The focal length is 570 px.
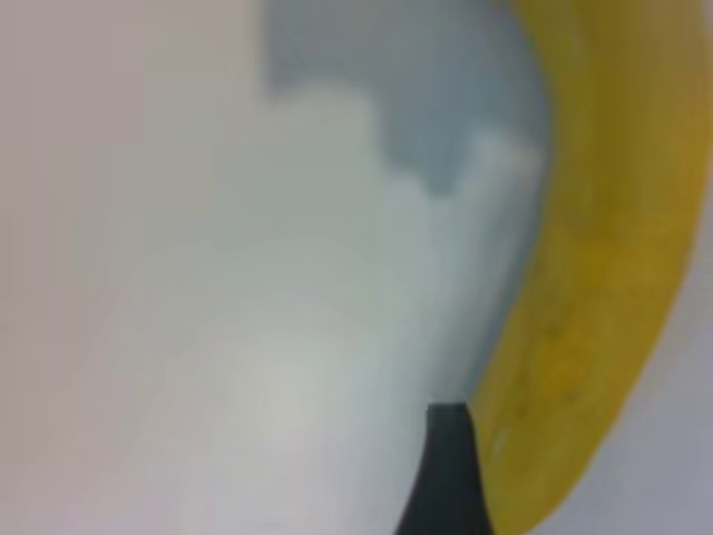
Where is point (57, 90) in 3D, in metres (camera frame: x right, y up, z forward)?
(-0.109, 0.059, 0.208)

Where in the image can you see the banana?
[602, 280]

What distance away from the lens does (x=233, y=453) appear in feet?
0.759

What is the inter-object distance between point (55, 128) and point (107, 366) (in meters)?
0.092

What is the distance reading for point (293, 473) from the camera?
9.22 inches

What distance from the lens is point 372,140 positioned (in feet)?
0.688

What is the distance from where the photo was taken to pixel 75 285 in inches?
8.71

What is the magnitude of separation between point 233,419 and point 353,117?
12.7 centimetres

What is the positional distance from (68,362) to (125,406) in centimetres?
2.8

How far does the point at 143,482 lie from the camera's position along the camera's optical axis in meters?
0.235

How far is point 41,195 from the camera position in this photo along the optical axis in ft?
0.705

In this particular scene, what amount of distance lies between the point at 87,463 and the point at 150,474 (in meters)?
0.026

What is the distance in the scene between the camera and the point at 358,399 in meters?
0.226

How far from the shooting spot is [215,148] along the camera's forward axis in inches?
8.29

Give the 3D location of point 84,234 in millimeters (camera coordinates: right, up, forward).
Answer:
(-104, 8, 218)
